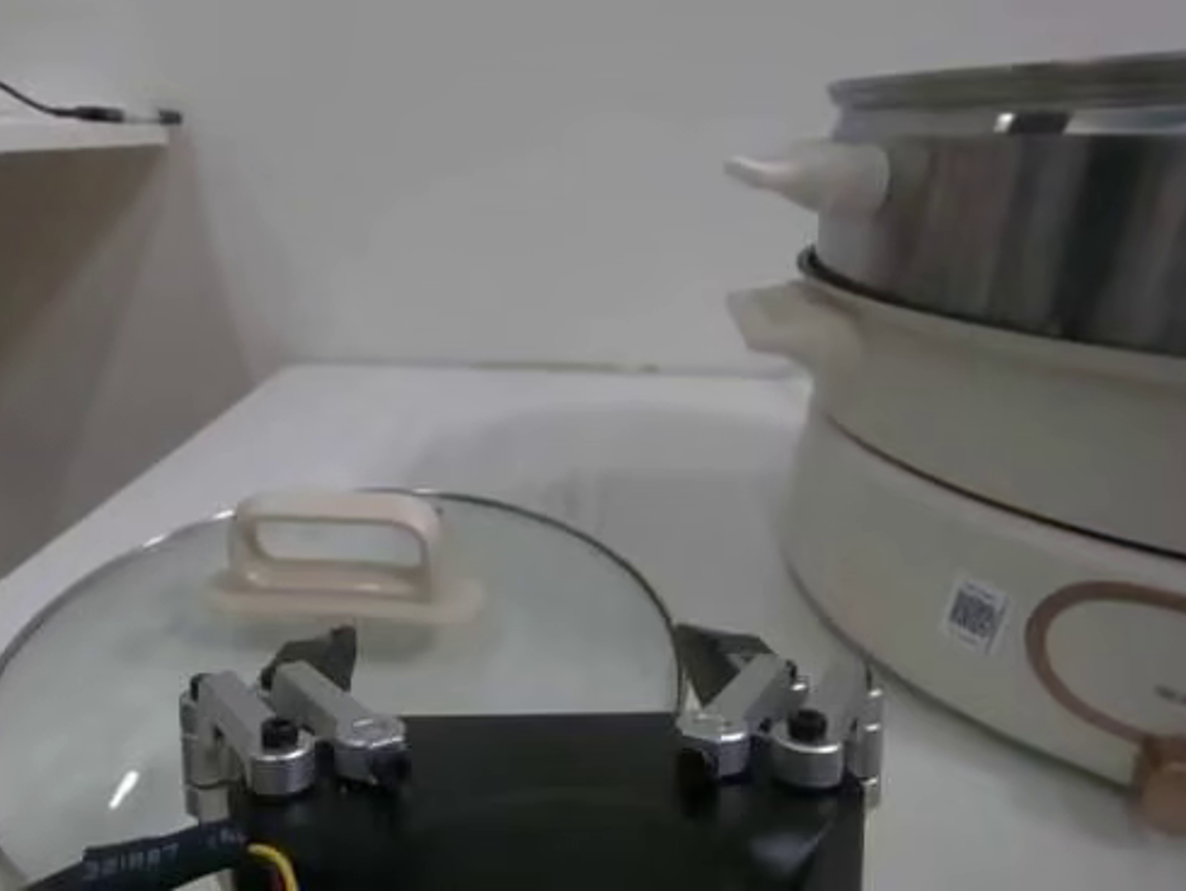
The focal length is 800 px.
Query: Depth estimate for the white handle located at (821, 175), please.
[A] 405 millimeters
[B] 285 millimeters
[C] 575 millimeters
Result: [B] 285 millimeters
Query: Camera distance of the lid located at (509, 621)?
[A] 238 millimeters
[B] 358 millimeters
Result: [B] 358 millimeters
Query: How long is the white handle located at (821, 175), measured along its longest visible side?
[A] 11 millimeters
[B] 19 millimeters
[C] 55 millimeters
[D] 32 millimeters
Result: [C] 55 millimeters
